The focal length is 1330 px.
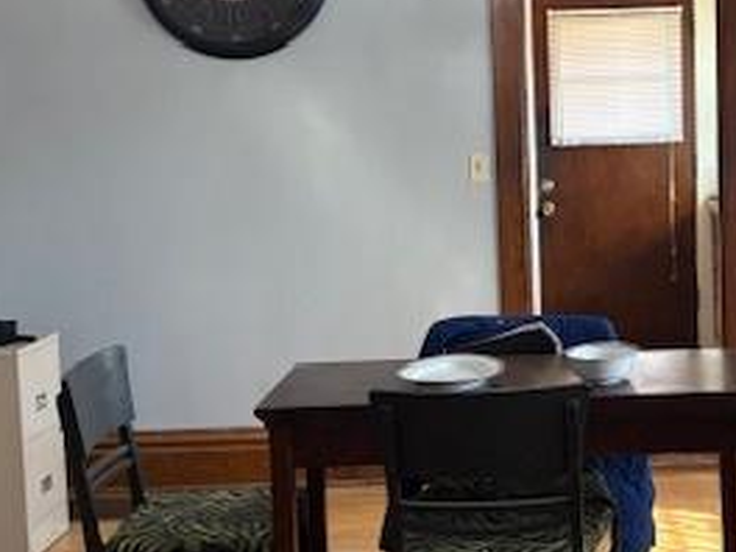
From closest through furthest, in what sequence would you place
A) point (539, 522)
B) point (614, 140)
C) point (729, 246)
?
point (539, 522)
point (729, 246)
point (614, 140)

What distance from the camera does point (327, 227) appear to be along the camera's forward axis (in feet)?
15.5

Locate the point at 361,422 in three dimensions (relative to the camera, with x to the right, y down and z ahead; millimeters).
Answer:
(-11, 314, 2908)

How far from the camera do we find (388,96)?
15.3 feet

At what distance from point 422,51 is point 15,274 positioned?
1.61m

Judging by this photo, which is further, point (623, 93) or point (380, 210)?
point (623, 93)

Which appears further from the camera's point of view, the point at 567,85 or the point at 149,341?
the point at 567,85

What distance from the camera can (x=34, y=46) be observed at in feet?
15.6

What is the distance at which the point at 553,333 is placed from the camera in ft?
10.9

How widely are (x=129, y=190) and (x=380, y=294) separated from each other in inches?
36.8

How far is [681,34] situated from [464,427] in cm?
445

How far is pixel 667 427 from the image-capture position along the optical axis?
9.33 feet

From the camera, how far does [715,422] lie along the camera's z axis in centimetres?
283

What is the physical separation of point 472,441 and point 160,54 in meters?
2.59

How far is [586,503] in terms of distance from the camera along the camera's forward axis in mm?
2932

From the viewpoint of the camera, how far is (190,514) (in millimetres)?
3123

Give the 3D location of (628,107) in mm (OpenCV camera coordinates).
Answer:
(1306, -848, 6581)

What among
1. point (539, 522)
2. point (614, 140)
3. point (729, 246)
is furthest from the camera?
point (614, 140)

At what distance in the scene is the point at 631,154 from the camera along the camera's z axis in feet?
21.6

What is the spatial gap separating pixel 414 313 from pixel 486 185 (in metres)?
0.52

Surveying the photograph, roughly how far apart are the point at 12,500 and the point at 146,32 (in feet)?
5.29

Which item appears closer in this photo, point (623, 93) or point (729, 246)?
point (729, 246)

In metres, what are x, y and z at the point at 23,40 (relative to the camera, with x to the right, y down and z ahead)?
(-1.16, -0.81, 4.76)
